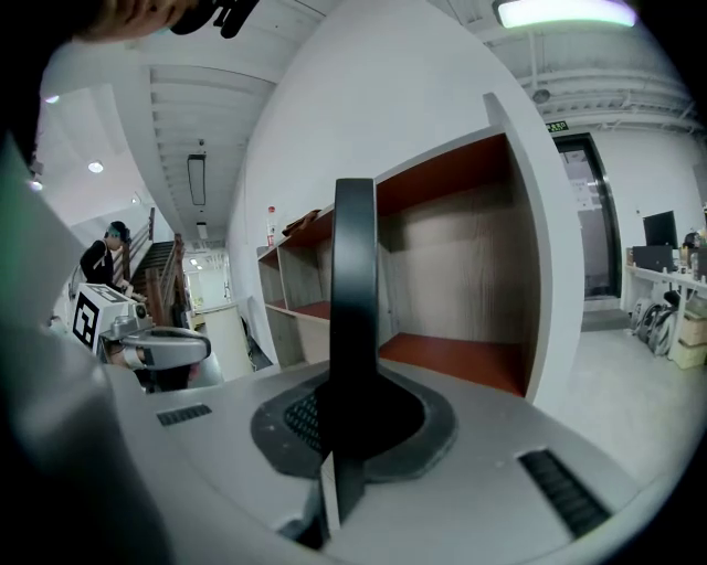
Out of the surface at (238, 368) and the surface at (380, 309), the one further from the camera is the surface at (238, 368).
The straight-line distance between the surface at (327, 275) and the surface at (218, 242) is 5.21 m.
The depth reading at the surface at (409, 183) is 0.21 m.
